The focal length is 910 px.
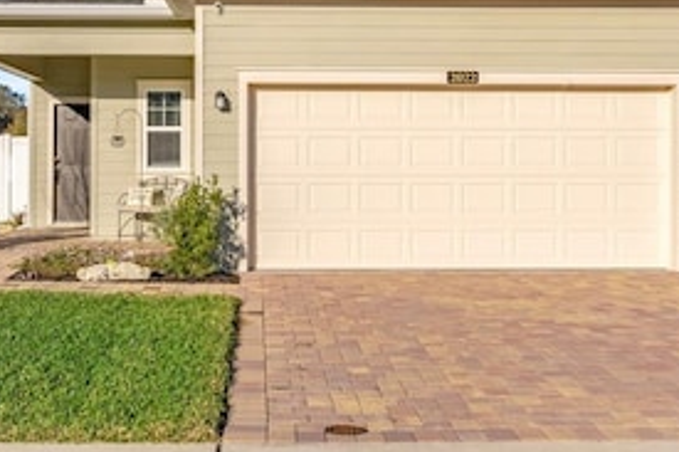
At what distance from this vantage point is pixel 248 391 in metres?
6.33

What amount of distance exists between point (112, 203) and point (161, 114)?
167cm

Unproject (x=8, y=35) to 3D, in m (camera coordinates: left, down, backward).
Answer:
(4.88, -2.80, -12.92)

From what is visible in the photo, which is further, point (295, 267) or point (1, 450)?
point (295, 267)

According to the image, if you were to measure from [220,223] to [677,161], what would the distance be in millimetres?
5643

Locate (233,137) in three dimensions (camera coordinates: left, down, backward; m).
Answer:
(1.30, -1.08, -10.91)

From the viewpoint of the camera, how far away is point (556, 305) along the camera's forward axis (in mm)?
9460

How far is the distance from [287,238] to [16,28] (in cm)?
543

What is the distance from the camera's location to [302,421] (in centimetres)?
576

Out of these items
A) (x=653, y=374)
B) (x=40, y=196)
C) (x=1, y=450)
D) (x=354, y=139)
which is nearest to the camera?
(x=1, y=450)

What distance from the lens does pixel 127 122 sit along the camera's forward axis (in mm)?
14623

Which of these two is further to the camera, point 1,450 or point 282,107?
point 282,107

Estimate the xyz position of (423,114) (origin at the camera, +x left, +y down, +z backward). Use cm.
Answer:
(-103, -139, -1129)

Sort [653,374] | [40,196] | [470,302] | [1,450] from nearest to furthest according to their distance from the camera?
[1,450] → [653,374] → [470,302] → [40,196]

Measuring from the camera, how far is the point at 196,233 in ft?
34.5

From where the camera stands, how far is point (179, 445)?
205 inches

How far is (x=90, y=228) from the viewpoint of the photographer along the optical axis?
15.4 meters

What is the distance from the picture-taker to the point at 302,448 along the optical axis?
17.3 feet

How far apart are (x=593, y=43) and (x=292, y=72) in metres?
3.73

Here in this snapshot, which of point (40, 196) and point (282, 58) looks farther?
point (40, 196)

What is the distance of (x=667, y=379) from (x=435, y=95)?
532 cm

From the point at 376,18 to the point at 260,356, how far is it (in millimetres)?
5298

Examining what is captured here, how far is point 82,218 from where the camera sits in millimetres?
17761
